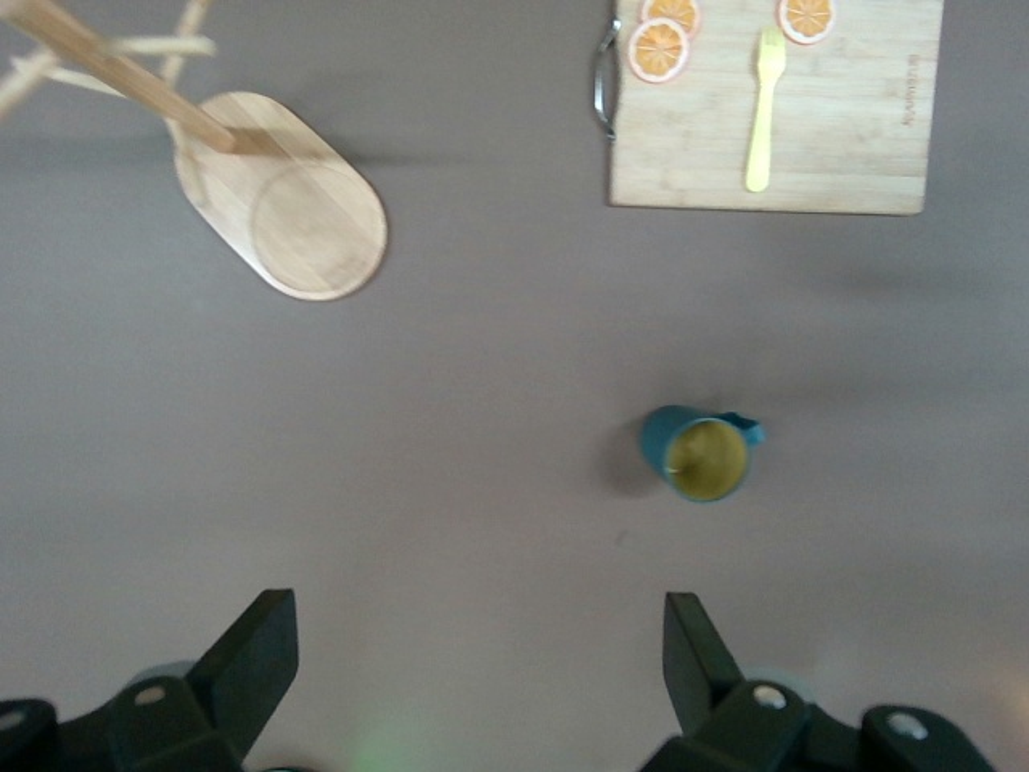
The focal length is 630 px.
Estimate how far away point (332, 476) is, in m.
0.648
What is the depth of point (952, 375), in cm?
69.1
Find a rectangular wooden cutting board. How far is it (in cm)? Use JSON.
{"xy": [854, 161], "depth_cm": 63.4}
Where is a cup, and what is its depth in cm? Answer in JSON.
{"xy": [703, 455], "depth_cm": 63.7}
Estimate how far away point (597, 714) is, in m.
0.710
